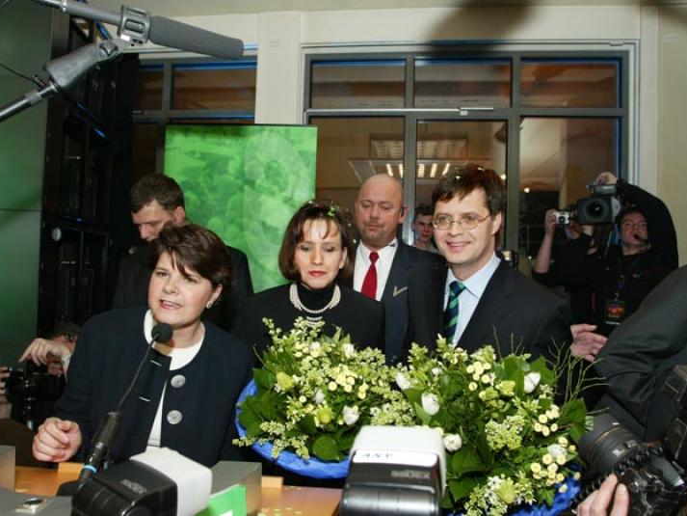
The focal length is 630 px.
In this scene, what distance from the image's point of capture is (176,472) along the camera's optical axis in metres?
0.75

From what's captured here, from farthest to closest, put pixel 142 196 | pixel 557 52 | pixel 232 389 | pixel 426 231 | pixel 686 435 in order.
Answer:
1. pixel 557 52
2. pixel 426 231
3. pixel 142 196
4. pixel 232 389
5. pixel 686 435

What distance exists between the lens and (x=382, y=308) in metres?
2.50

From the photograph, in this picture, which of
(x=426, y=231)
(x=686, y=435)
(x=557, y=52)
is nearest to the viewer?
(x=686, y=435)

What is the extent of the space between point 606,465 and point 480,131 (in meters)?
4.70

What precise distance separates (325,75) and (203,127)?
141 cm

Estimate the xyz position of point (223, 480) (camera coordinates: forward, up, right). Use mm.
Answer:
(1107, -387, -210)

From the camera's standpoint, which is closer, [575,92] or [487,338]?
[487,338]

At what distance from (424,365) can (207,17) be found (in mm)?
5020

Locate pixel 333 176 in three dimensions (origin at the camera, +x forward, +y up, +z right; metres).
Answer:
(5.77, 0.75, -0.09)

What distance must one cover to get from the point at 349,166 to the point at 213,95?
4.71ft

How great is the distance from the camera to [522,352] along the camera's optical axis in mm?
1779

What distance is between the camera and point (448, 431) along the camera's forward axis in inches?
48.7

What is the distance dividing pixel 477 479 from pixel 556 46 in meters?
4.90

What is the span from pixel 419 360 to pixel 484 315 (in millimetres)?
706

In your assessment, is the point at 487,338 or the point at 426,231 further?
the point at 426,231

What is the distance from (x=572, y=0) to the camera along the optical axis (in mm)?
5089

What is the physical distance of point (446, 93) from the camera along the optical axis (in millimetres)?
5621

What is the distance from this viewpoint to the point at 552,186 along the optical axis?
217 inches

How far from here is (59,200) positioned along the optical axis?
4.03 metres

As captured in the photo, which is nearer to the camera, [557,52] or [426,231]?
[426,231]

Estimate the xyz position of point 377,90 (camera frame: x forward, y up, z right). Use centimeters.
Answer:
(567, 150, 30)

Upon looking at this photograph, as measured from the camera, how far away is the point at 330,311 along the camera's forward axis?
2.40 m
